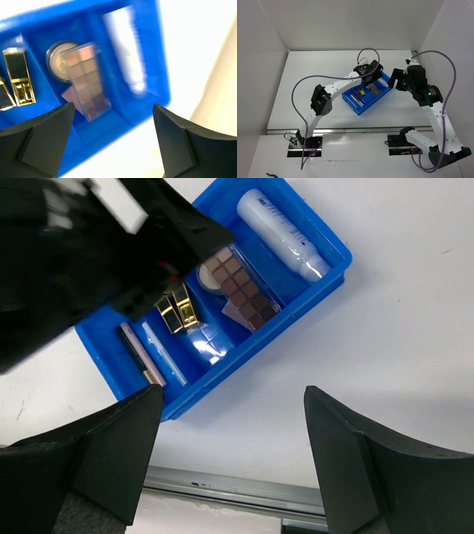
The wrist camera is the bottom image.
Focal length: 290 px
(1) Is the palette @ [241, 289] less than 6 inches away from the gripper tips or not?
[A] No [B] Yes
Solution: A
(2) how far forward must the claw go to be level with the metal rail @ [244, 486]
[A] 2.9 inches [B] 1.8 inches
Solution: B
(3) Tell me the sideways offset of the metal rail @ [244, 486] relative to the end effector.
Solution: Right: 0.3 inches
